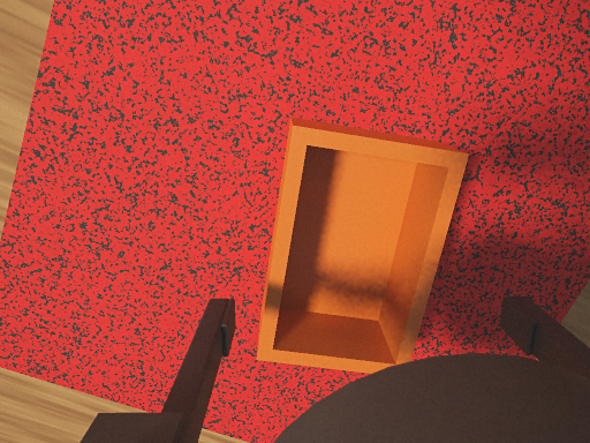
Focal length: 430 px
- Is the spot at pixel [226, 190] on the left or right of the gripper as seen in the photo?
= left
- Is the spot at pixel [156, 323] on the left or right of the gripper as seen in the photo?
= left
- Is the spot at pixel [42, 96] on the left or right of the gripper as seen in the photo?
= left
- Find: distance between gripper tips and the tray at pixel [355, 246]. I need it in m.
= 0.058
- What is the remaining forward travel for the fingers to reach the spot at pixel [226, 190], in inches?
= 2.3
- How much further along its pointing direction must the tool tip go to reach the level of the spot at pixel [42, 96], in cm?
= 5.4
